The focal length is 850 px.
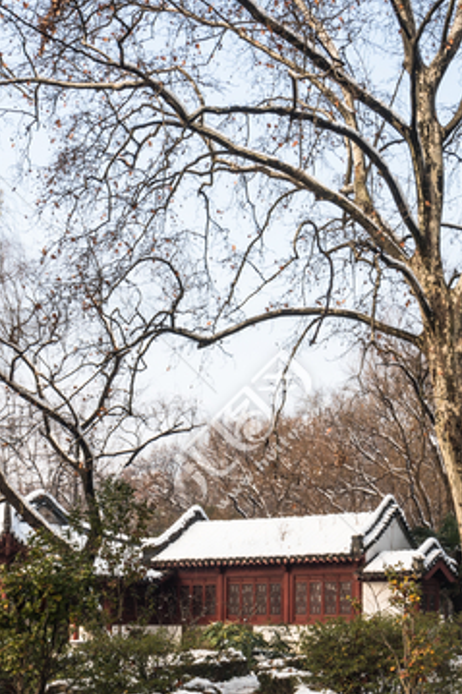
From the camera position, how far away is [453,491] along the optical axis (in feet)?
39.5

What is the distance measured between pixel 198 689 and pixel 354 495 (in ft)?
79.5

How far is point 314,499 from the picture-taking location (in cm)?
3553

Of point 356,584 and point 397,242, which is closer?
point 397,242

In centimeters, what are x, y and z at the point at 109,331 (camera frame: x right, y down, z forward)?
(-228, -27, 1615)

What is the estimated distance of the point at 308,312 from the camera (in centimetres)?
1285

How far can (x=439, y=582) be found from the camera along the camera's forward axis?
2367cm

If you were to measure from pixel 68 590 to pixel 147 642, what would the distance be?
2.30m

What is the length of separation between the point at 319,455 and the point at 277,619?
1118 cm

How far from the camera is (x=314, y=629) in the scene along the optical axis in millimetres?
11054

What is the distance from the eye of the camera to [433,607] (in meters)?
23.0

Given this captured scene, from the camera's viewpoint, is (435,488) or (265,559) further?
(435,488)

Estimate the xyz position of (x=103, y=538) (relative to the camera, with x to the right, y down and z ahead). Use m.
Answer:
(-1.39, 2.09, 9.18)

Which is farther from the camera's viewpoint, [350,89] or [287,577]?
[287,577]

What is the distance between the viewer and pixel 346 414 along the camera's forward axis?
3122 cm

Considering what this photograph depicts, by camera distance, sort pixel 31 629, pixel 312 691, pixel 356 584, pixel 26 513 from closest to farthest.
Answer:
pixel 31 629 → pixel 312 691 → pixel 26 513 → pixel 356 584

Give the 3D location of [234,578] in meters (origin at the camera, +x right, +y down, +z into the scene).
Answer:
(0.11, 6.58, 23.67)

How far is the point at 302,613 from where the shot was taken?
891 inches

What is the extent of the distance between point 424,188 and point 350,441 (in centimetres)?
1802

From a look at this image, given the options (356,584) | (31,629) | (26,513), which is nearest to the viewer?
(31,629)

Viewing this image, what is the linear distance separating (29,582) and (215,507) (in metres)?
34.0

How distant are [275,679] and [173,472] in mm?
31666

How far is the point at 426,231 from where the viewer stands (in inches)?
522
